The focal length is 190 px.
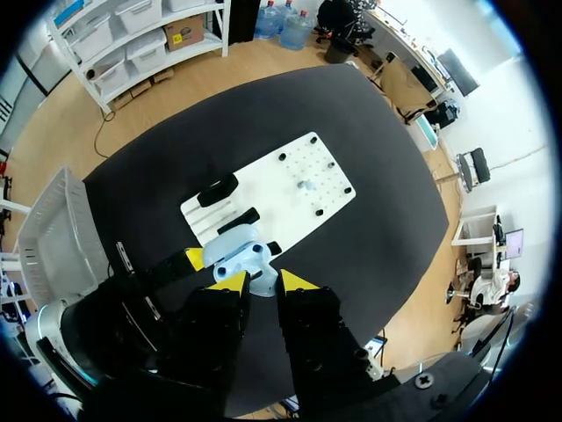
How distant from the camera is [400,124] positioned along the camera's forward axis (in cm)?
44.5

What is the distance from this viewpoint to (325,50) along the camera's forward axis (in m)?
1.49

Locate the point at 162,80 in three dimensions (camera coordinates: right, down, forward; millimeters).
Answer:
(-895, -1035, 1085)

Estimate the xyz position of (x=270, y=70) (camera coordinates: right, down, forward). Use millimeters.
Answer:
(7, -1132, 1268)

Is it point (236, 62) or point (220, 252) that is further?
point (236, 62)

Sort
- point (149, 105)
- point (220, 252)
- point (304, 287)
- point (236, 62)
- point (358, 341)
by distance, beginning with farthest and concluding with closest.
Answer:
point (236, 62) → point (149, 105) → point (358, 341) → point (220, 252) → point (304, 287)

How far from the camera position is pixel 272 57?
130.4cm

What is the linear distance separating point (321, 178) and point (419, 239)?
1.133 ft

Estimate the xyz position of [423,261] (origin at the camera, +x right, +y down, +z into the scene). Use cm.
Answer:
(43.8, 16.1, 37.7)

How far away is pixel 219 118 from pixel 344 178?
0.28 m

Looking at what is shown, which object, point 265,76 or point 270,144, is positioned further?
point 265,76

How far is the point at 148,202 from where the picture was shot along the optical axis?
0.28m

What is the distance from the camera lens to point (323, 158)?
0.35 m

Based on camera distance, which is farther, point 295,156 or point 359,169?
point 359,169

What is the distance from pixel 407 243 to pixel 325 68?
53.3cm

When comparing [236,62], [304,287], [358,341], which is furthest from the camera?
[236,62]

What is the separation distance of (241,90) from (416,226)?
55.5 cm

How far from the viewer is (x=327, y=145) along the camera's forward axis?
0.36 m

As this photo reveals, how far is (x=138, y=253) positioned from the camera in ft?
0.86

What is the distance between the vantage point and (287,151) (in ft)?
1.11

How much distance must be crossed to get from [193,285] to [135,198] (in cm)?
18.8

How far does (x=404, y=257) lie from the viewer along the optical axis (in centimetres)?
36.1

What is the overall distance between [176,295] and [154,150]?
270 mm
